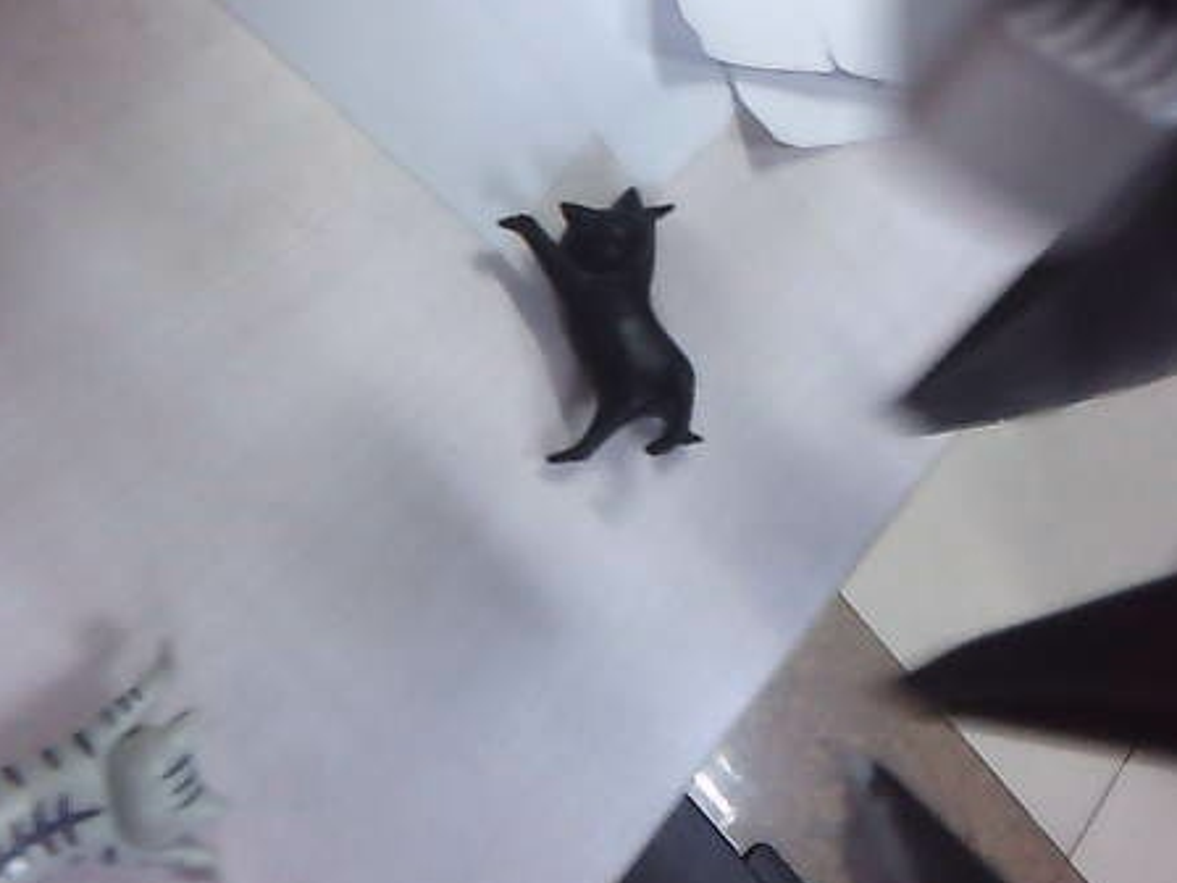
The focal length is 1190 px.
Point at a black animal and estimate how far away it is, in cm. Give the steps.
Location: (597, 266)
Opposite edges: (584, 209), (627, 420)
Size in the image = √((627 - 584)² + (420 - 209)²) = 215 px
Actual size ≈ 4.5 cm
Distance = focal length × actual size / size in the image = 1190 × 4.5 / 215 = 24.9 cm
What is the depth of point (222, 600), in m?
0.216
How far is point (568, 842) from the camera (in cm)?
23.0
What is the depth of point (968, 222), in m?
0.301
